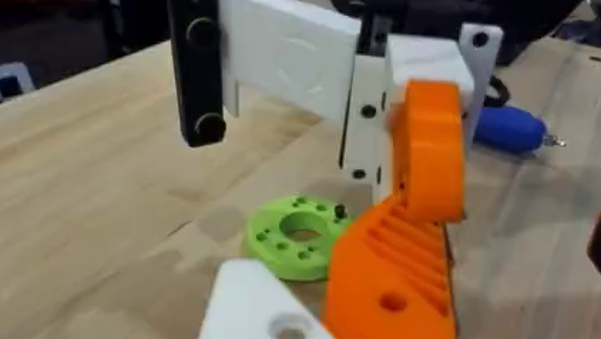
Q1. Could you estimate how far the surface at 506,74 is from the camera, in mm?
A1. 742 millimetres

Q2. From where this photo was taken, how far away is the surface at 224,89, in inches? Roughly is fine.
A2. 14 inches

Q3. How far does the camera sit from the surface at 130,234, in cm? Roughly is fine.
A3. 44 centimetres

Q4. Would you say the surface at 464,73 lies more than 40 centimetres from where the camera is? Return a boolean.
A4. False

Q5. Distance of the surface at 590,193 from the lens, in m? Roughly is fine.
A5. 0.49 metres

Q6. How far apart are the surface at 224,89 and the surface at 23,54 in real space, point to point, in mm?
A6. 3263 millimetres

